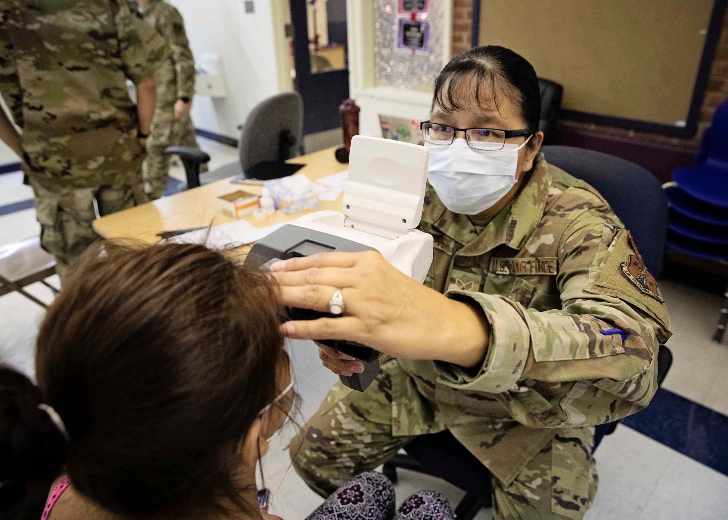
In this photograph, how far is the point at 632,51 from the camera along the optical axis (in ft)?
7.95

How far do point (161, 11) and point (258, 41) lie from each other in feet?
4.54

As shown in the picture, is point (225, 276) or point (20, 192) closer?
point (225, 276)

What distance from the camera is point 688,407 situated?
5.93ft

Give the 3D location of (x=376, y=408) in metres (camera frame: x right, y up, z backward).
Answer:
(0.03, -0.40, -1.25)

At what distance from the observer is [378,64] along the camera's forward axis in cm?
340

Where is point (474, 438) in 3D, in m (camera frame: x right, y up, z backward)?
(0.26, -0.41, -1.08)

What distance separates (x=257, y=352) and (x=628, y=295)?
2.13 ft

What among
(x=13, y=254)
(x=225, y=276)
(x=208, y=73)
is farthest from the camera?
(x=208, y=73)

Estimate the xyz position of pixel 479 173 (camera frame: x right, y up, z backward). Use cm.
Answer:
(27, 20, -108)

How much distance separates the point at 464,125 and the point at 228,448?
837 mm

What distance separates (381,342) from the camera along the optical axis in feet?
1.88

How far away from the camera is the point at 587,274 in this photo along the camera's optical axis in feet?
2.95

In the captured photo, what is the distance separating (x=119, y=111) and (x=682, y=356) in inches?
104

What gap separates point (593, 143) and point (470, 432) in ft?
7.26

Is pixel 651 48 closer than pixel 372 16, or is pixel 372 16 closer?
pixel 651 48

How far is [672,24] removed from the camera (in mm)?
2266

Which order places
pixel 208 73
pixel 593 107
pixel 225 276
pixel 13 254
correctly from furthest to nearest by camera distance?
1. pixel 208 73
2. pixel 593 107
3. pixel 13 254
4. pixel 225 276

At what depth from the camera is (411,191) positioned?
27.6 inches

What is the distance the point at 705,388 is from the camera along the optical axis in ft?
6.18

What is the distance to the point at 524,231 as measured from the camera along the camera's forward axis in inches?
42.5

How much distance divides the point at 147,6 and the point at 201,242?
3.33 metres
